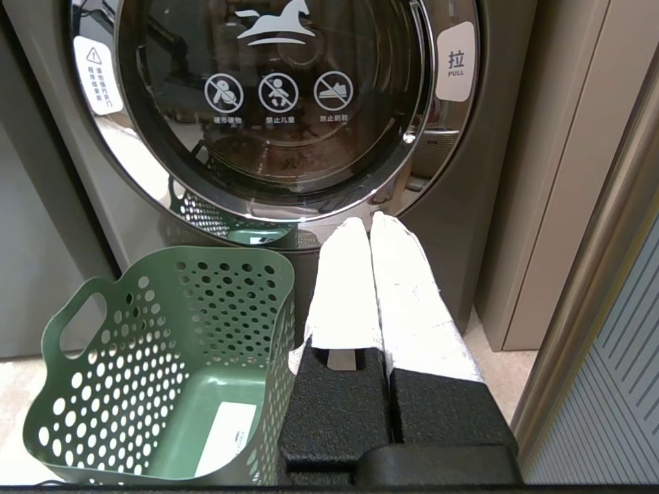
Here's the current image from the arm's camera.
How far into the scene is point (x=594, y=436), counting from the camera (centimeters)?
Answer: 38.6 centimeters.
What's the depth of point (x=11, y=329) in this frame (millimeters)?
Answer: 902 millimeters.
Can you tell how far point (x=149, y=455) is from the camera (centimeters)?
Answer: 75.0 centimeters.
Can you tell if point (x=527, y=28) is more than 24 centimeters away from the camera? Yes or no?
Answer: Yes.
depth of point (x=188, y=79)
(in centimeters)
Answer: 59.4 centimeters.
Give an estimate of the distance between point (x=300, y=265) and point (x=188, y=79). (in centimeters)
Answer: 33.9 centimeters.
